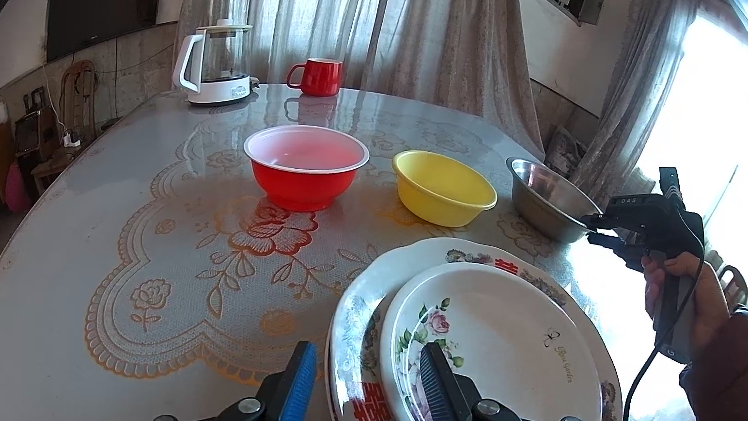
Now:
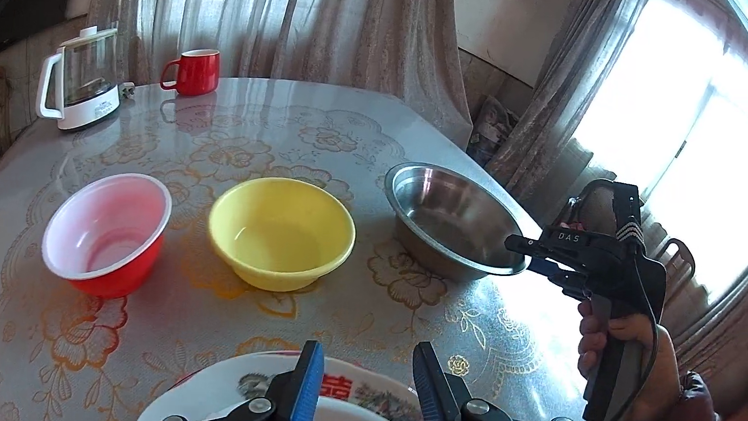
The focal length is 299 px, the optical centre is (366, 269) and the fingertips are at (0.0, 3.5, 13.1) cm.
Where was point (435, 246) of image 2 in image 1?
[551, 205]
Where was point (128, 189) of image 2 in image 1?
[314, 136]
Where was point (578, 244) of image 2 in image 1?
[636, 204]
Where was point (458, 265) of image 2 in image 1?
[564, 224]
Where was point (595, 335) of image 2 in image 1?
[655, 272]
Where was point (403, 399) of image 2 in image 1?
[550, 285]
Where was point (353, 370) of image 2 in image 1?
[518, 261]
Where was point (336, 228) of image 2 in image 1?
[481, 189]
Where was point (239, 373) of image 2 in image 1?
[445, 249]
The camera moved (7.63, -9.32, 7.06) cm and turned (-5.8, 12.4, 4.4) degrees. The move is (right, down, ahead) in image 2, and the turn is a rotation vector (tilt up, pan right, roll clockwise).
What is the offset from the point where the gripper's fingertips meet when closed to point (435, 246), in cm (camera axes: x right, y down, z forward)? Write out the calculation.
In image 1: (551, 205)
Lens distortion: too large to triangulate
Depth ≈ 25.1 cm
Right of the camera = (x - centre x) * depth / focal length = (435 - 366) * 25.1 / 299 = 5.8 cm
Down from the camera = (y - centre y) * depth / focal length = (246 - 269) * 25.1 / 299 = -1.9 cm
From the fingertips = (right, down, depth) - fingertips = (5.8, -1.9, 25.1) - (0.0, 3.5, 13.1) = (5.8, -5.4, 12.0) cm
Between the fingers? no
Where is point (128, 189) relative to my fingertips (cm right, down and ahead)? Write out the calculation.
In image 1: (314, 136)
Lens distortion: too large to triangulate
Depth ≈ 18.4 cm
Right of the camera ≈ -20.1 cm
Down from the camera ≈ -6.7 cm
From the fingertips = (right, down, depth) - fingertips = (-20.1, -6.7, 18.4) - (0.0, 3.5, 13.1) = (-20.1, -10.2, 5.3) cm
Between the fingers? no
